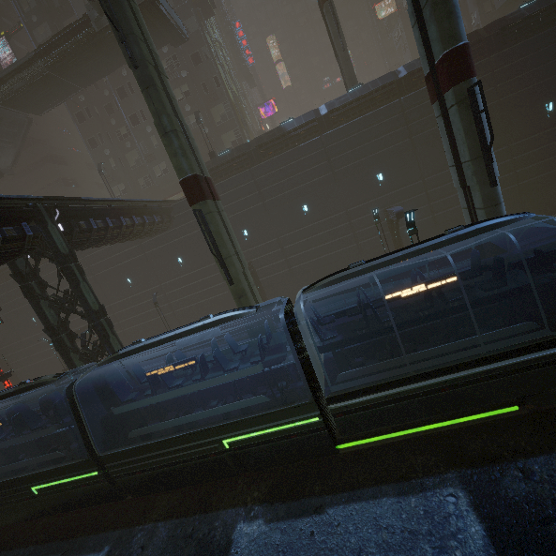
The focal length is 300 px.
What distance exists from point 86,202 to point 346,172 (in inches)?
704

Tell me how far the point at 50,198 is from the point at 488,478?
19.1m

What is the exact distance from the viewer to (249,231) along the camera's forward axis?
25.9 m

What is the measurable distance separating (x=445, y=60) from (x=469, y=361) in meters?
9.87

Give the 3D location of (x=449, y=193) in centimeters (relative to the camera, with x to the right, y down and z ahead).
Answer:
(1297, -635, 2310)

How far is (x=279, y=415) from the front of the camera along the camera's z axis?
353 inches

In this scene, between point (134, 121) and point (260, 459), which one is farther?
point (134, 121)

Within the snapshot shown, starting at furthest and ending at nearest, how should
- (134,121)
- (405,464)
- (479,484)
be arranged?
(134,121), (405,464), (479,484)

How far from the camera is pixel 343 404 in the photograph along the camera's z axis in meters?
8.45

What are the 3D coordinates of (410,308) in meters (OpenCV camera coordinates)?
(4.15, 0.96, 9.47)

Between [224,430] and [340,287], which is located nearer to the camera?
[224,430]

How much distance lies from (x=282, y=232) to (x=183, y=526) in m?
20.2

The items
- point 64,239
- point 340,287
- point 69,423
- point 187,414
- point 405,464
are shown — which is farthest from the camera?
point 340,287

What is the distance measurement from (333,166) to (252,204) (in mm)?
7083

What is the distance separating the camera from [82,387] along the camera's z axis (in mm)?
10488

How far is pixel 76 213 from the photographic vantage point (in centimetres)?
1551

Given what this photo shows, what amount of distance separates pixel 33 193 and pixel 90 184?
23.0ft

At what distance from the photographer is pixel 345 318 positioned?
62.5 feet

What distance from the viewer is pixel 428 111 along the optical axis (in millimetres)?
22035

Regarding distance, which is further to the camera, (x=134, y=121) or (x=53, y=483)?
(x=134, y=121)

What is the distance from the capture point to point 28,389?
1133 cm

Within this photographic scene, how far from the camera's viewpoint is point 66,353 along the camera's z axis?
15189 mm

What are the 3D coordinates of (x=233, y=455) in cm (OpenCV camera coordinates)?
(-145, 581, 963)
